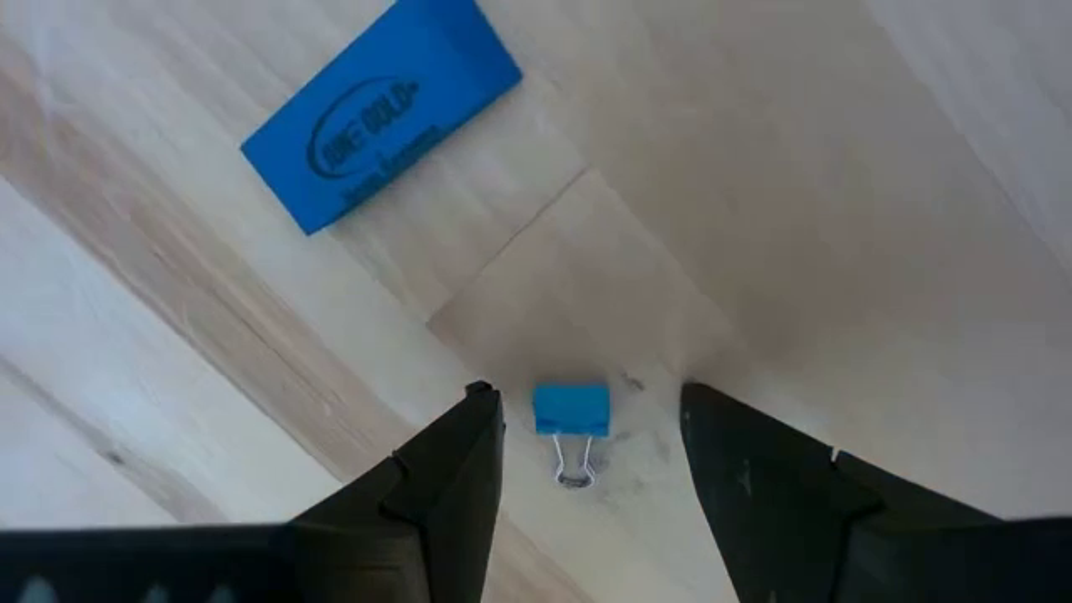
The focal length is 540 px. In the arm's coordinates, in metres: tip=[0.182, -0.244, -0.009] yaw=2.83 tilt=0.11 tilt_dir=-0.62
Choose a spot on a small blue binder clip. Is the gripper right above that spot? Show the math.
Small blue binder clip: pixel (572, 412)
Going straight down, the gripper lands at: (590, 401)
Error right in the picture: about -0.004 m
Error up in the picture: about -0.002 m
Picture right, in the arm's axes = (cos(yaw), sin(yaw)) = (cos(2.83), sin(2.83)) = (-0.952, 0.307)
Picture up, in the arm's axes = (-sin(yaw), cos(yaw)) = (-0.307, -0.952)
Move = error right * picture right + error up * picture up = -0.004 * (-0.952, 0.307) + (-0.002) * (-0.307, -0.952) = (0.004, 0.001) m
New position = tip + move = (0.182, -0.244) + (0.004, 0.001) = (0.186, -0.243) m
Distance to move = sqrt(0.004^2 + 0.001^2) = 0.004 m
Lined up (within 0.02 m)? 0.004 < 0.02, so yes
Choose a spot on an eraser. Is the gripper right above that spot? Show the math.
Eraser: pixel (384, 114)
Going straight down, the gripper lands at: (590, 401)
Error right in the picture: about -0.037 m
Error up in the picture: about 0.055 m
Picture right, in the arm's axes = (cos(yaw), sin(yaw)) = (cos(2.83), sin(2.83)) = (-0.952, 0.307)
Picture up, in the arm's axes = (-sin(yaw), cos(yaw)) = (-0.307, -0.952)
Move = error right * picture right + error up * picture up = -0.037 * (-0.952, 0.307) + 0.055 * (-0.307, -0.952) = (0.018, -0.064) m
New position = tip + move = (0.182, -0.244) + (0.018, -0.064) = (0.200, -0.308) m
Distance to move = sqrt(0.018^2 + (-0.064)^2) = 0.066 m
Lined up (within 0.02 m)? 0.066 >= 0.02, so no
